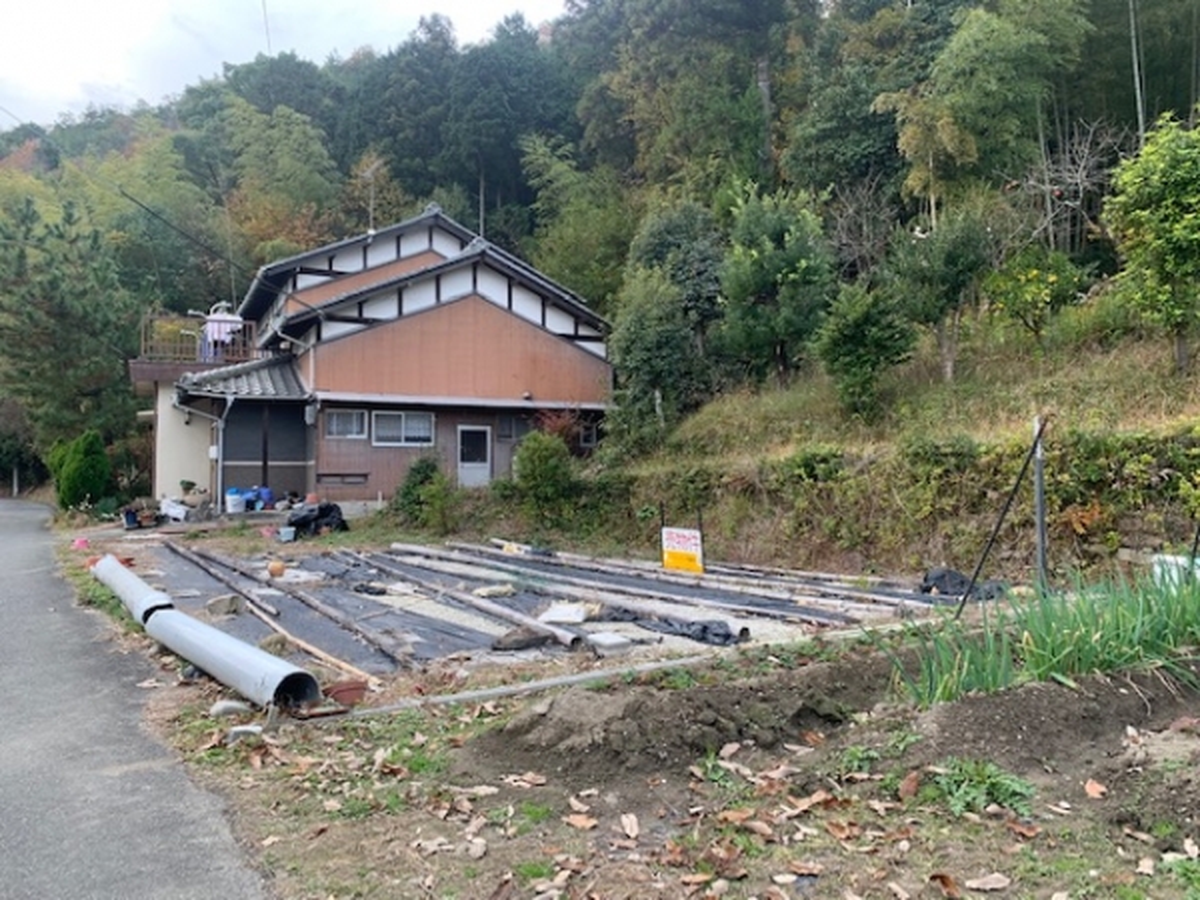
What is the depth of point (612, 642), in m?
5.713
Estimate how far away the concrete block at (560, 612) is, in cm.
689.8
